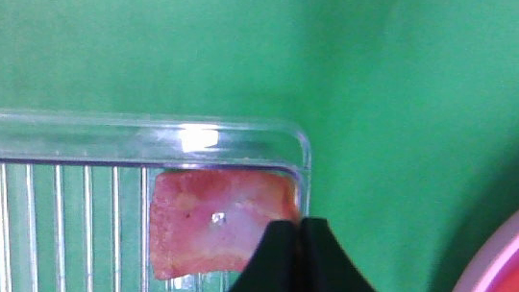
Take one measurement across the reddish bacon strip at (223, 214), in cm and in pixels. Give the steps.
Physical span ≈ 4.3 cm
Edge pixels: (220, 169), (227, 271)
Span in pixels = √((227 − 220)² + (271 − 169)²) = 102 px
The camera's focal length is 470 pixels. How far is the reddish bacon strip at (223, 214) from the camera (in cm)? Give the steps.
Depth = focal length × physical span ÷ span in pixels = 470 × 4.3 ÷ 102 = 19.8 cm
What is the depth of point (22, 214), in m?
0.190
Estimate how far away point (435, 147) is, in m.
0.196
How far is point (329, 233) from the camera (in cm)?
10.7
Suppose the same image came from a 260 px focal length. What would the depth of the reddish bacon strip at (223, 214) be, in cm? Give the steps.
Depth = focal length × physical span ÷ span in pixels = 260 × 4.3 ÷ 102 = 11.0 cm
